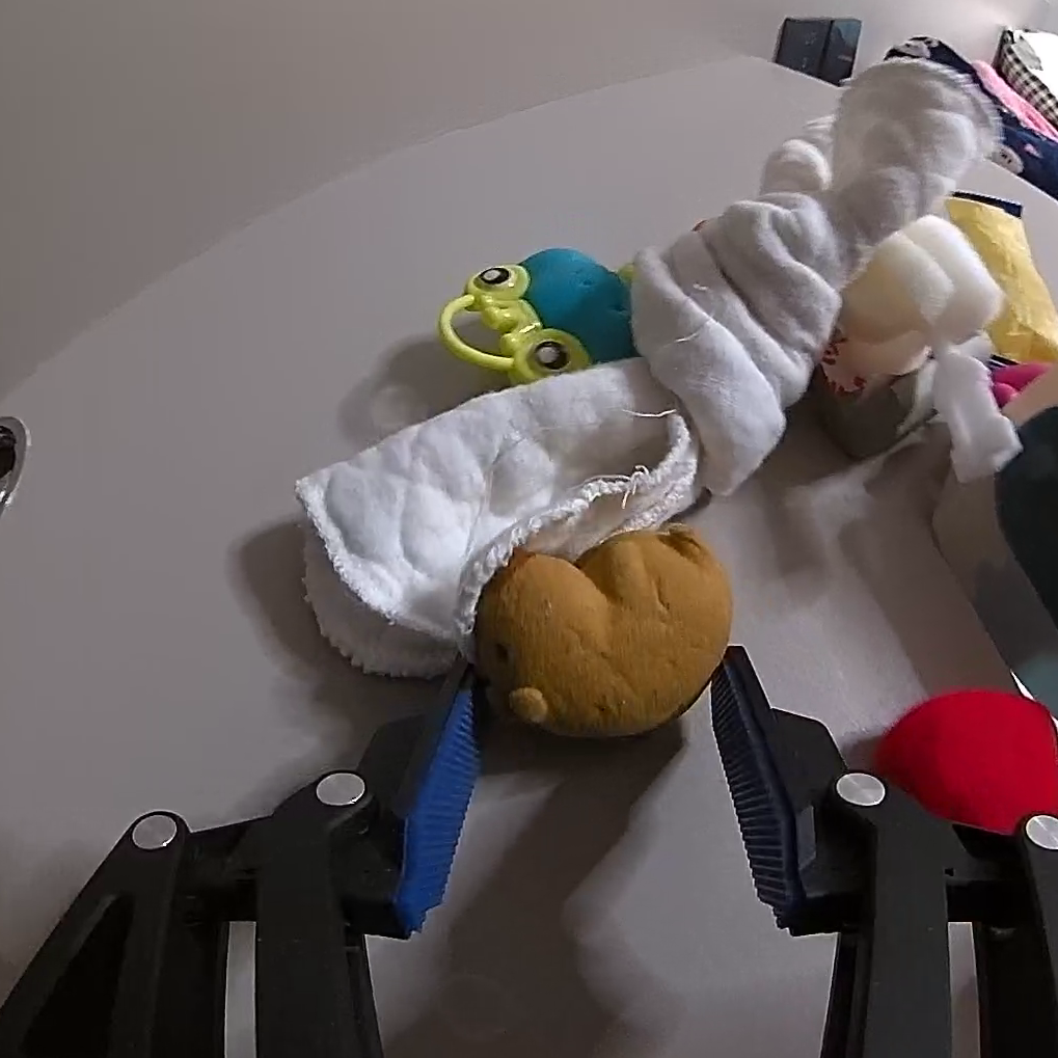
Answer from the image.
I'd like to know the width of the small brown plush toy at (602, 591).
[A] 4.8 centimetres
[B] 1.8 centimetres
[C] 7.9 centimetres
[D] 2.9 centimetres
[A] 4.8 centimetres
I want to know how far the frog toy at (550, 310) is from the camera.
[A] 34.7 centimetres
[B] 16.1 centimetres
[B] 16.1 centimetres
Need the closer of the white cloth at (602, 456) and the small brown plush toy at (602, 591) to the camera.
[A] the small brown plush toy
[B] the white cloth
[A] the small brown plush toy
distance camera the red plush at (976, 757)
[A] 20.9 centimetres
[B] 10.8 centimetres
[B] 10.8 centimetres
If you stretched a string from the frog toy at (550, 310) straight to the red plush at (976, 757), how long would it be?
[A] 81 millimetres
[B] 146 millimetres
[B] 146 millimetres
